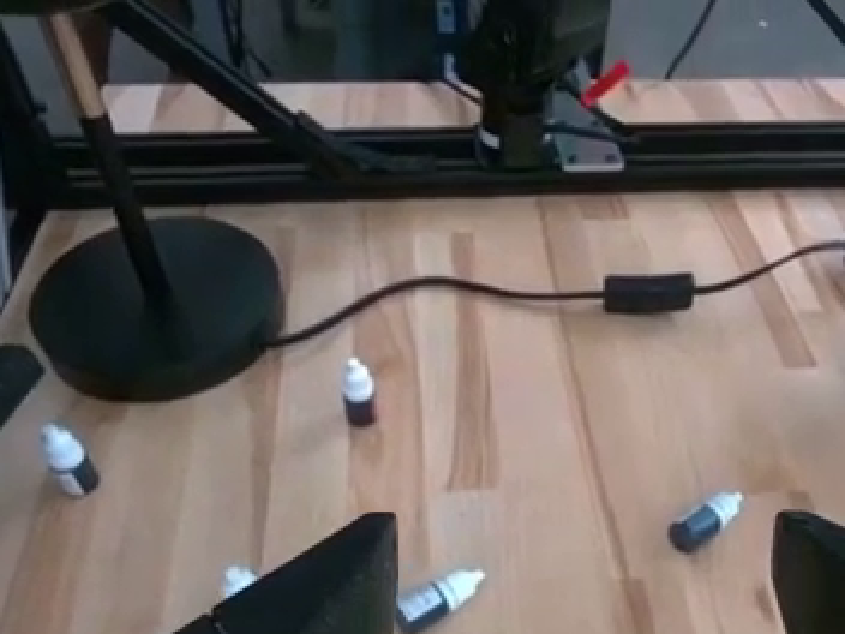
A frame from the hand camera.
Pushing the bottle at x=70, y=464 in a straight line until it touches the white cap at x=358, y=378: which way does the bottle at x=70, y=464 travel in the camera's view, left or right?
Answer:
Right
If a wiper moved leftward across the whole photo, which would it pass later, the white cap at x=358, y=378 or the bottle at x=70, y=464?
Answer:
The bottle
